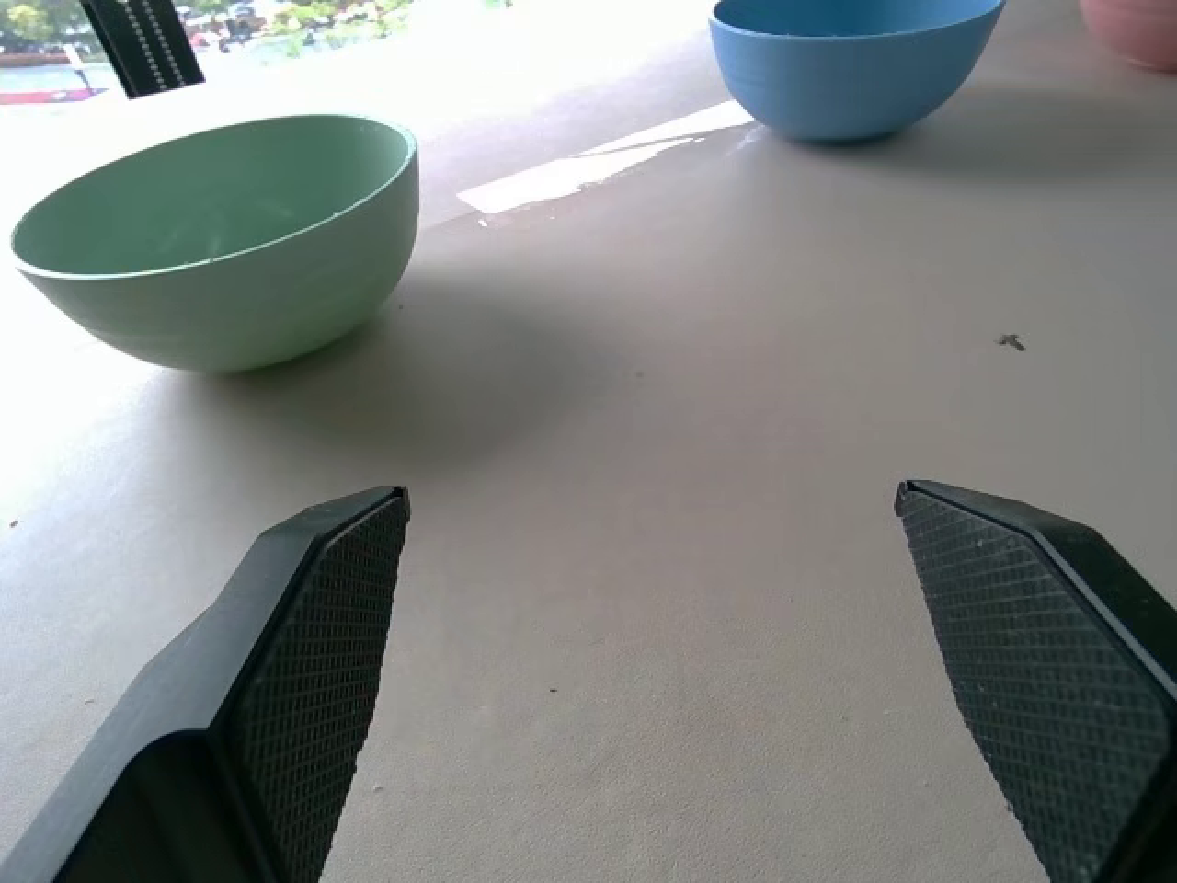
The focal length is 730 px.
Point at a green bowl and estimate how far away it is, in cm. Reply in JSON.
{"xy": [263, 275], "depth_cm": 22.4}
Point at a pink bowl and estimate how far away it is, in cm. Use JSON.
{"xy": [1137, 28], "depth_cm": 36.1}
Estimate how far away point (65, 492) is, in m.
0.221
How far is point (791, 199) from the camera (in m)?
0.318
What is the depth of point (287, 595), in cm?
6.8
